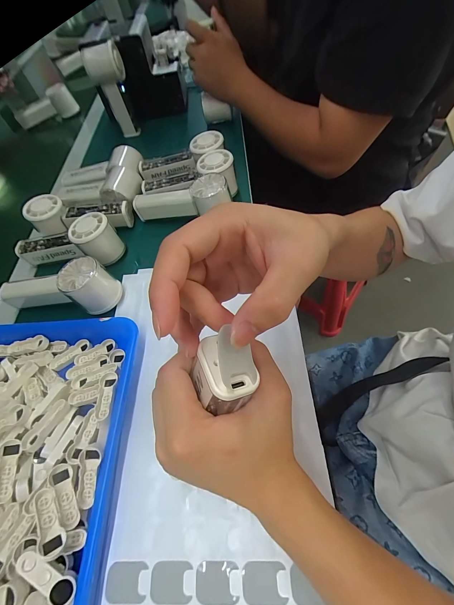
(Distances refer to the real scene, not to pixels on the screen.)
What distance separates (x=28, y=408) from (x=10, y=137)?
3.965ft

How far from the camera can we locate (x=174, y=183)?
16.91 inches

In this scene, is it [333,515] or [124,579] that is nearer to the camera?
[333,515]

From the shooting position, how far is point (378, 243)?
0.928 ft

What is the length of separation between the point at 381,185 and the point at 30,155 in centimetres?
130.0

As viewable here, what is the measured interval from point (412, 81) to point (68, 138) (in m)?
0.833

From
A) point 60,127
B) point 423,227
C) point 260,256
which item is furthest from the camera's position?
point 60,127

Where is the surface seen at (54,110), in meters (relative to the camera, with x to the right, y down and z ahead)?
(-0.446, -0.498, 0.698)

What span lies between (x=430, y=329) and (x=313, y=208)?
0.321 meters

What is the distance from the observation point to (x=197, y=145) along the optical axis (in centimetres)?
44.1

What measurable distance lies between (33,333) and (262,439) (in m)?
0.328

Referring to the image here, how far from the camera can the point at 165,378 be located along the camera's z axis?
16.2 cm

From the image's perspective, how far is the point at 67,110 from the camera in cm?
70.5

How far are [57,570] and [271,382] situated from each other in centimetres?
22.8

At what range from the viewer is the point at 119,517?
24.1cm

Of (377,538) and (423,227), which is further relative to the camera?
(377,538)

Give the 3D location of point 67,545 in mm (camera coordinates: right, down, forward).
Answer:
(-131, 200, 222)

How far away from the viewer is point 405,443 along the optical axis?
336 millimetres

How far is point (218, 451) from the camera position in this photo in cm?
14.8

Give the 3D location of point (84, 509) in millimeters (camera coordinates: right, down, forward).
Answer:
(-125, 182, 236)

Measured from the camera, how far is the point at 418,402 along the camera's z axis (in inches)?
13.54

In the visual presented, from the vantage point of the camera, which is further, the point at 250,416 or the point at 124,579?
the point at 124,579

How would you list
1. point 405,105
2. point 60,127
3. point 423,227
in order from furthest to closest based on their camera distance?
1. point 60,127
2. point 405,105
3. point 423,227
